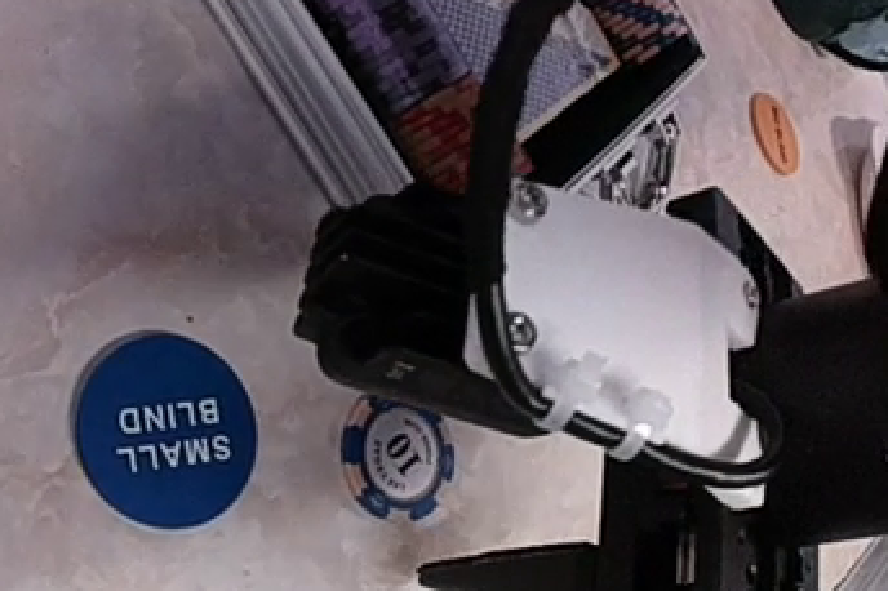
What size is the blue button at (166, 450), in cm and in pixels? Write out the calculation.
Physical size ≈ 4.9 cm
Edge pixels: (166, 334), (166, 527)
Size in the image = 527 − 334 = 193 px
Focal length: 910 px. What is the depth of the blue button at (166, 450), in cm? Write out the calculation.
Distance from the camera = focal length × physical size ÷ size in the image = 910 × 4.9 ÷ 193 = 23.1 cm
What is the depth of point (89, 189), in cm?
22.7
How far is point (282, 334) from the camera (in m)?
0.251
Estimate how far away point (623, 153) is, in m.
0.322
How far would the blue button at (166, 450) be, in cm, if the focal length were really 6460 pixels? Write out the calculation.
Distance from the camera = focal length × physical size ÷ size in the image = 6460 × 4.9 ÷ 193 = 164.0 cm
